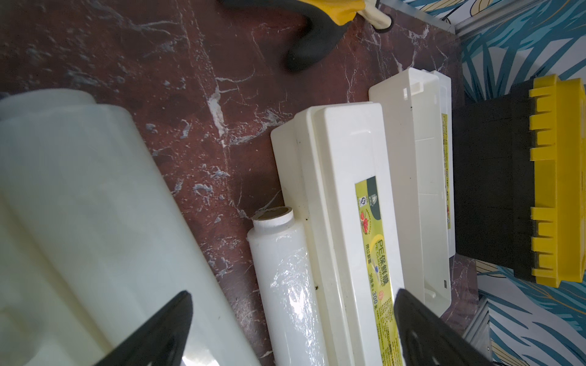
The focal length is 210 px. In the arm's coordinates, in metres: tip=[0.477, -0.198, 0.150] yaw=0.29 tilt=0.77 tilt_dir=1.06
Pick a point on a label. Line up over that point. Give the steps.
Label: pixel (367, 193)
Going straight down, the gripper lands at: (218, 242)
Error right in the picture: about 0.103 m
Error up in the picture: about 0.043 m
Picture right, in the arm's axes = (cos(yaw), sin(yaw)) = (cos(0.29), sin(0.29)) = (0.958, 0.286)
Picture up, in the arm's axes = (-sin(yaw), cos(yaw)) = (-0.286, 0.958)
Move = error right * picture right + error up * picture up = 0.103 * (0.958, 0.286) + 0.043 * (-0.286, 0.958) = (0.086, 0.071) m
New position = tip + move = (0.477, -0.198) + (0.086, 0.071) = (0.563, -0.127) m
Length of the move = sqrt(0.086^2 + 0.071^2) = 0.112 m
Lined up before moving (within 0.02 m)? 0.112 >= 0.02, so no
